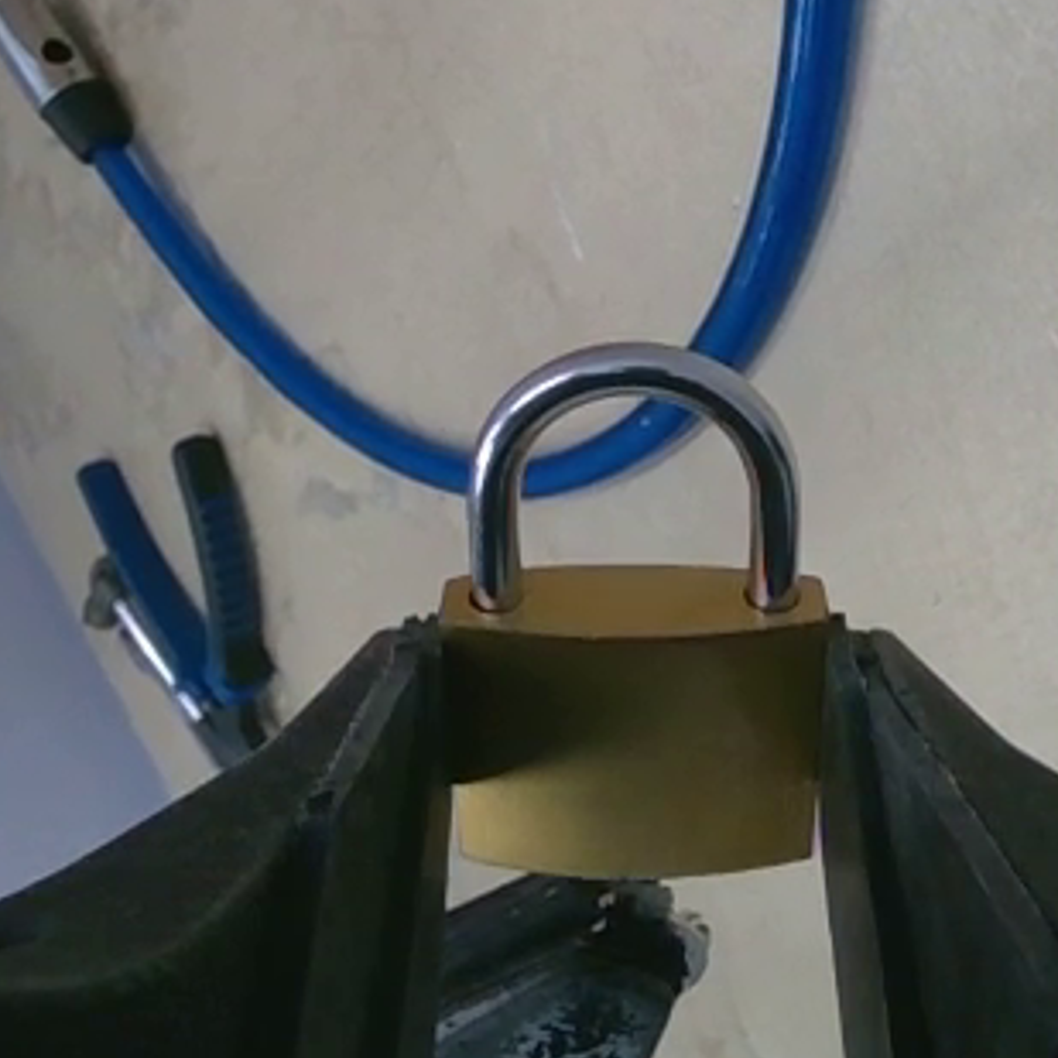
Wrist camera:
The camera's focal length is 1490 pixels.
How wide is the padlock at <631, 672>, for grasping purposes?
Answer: roughly 3.7 cm
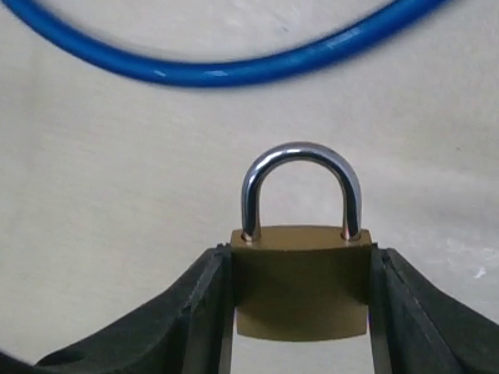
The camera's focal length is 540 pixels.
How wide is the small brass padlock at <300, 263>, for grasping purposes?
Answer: roughly 3.7 cm
